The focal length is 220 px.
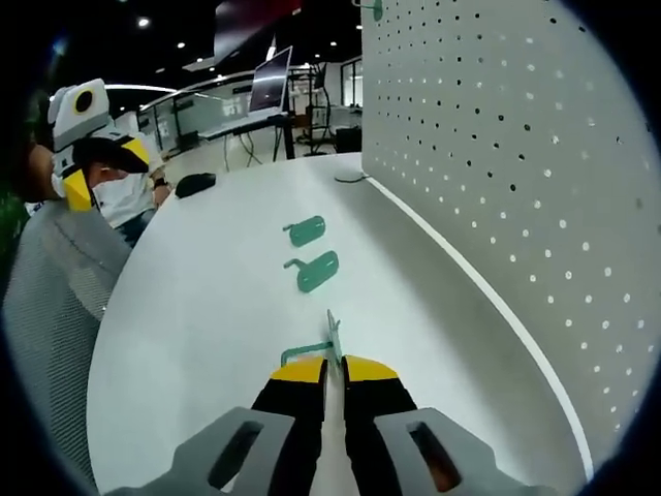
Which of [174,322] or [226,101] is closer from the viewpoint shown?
[174,322]

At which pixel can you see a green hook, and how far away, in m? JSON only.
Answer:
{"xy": [328, 345], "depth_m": 0.143}

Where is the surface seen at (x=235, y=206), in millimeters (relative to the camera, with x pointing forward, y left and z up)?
(313, 154, 78)

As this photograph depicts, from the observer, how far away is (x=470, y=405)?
98 mm

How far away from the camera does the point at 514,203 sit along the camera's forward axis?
0.405ft

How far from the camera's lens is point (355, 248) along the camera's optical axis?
0.744 ft

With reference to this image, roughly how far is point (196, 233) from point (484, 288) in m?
0.35

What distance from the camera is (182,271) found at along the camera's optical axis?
202 millimetres

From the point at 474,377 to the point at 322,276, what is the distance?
0.15 meters

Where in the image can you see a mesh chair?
[46, 330]

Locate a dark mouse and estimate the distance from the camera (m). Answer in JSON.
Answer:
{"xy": [194, 184], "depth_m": 0.374}

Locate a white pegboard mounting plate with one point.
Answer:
(516, 156)

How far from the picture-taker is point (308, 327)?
15.6 cm

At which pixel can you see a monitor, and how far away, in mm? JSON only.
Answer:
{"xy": [271, 91], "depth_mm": 567}

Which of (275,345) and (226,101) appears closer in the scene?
(275,345)

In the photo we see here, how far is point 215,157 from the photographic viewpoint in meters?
3.90

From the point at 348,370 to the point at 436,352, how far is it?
0.08 meters

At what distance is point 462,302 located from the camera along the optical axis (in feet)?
0.55

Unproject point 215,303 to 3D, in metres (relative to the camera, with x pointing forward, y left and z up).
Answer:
(0.171, 0.106, -0.042)

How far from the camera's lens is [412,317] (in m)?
0.16

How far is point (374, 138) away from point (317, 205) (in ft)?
0.48

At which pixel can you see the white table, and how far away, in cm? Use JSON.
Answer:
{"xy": [196, 341], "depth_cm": 14.0}
